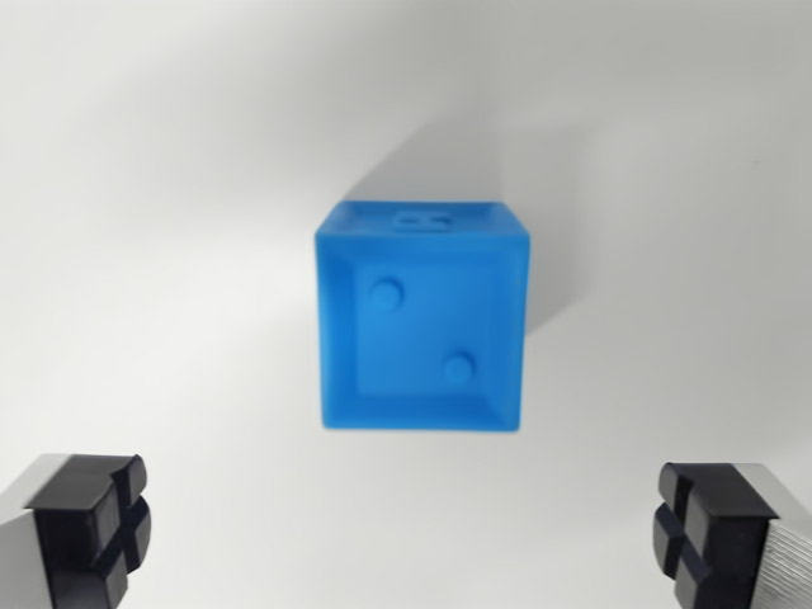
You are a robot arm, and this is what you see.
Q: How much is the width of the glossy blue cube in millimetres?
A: Roughly 52 millimeters.
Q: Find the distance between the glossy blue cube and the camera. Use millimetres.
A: I'd say 163 millimeters.
